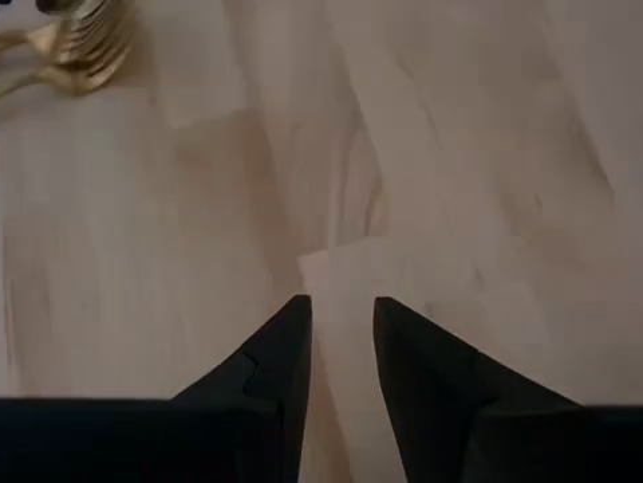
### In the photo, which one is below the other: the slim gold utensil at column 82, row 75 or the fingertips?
the fingertips

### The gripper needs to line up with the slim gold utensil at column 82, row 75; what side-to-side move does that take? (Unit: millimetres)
left: 129

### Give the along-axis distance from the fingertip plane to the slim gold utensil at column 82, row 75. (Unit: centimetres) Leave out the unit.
14.5

